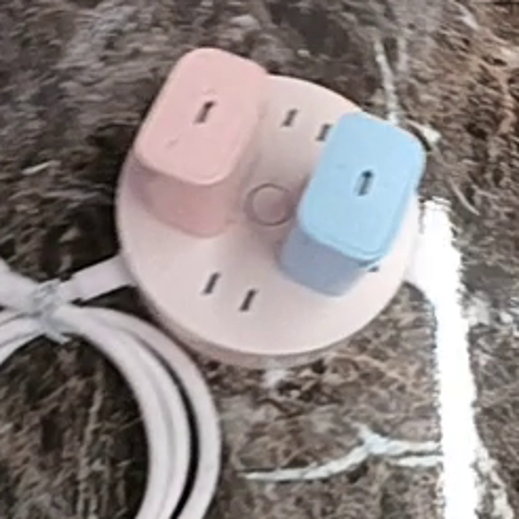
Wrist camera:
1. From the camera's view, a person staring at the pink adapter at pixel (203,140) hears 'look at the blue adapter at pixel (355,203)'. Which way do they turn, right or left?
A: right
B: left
A
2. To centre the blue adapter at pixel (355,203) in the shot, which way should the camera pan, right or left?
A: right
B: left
A
